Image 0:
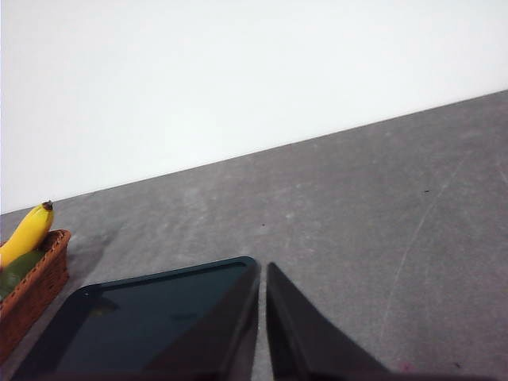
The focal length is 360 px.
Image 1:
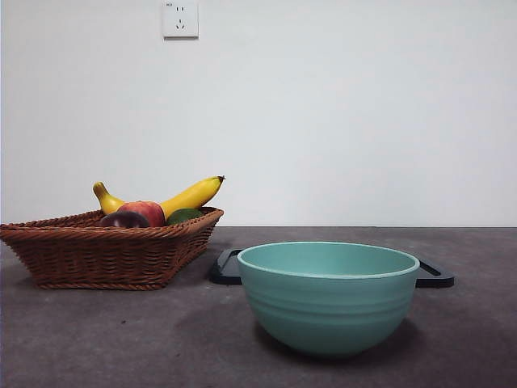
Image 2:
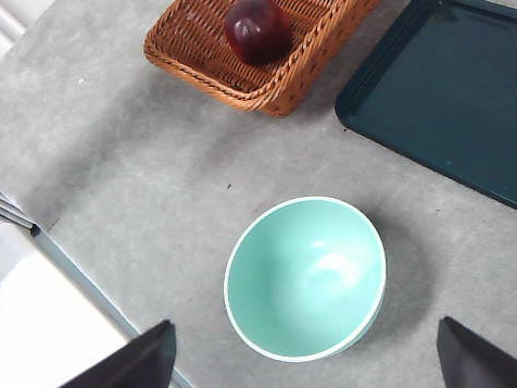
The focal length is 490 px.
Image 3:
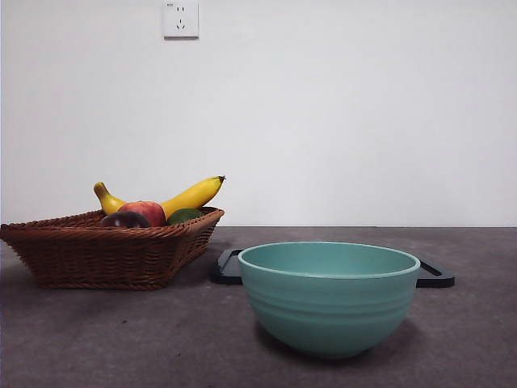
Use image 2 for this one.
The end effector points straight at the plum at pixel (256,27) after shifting 0.05 m left and 0.07 m up.
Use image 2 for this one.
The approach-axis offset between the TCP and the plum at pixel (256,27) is 0.39 m.
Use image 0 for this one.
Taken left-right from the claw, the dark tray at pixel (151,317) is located 0.12 m left.
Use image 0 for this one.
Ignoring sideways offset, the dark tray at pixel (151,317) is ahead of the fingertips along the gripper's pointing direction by 0.22 m.
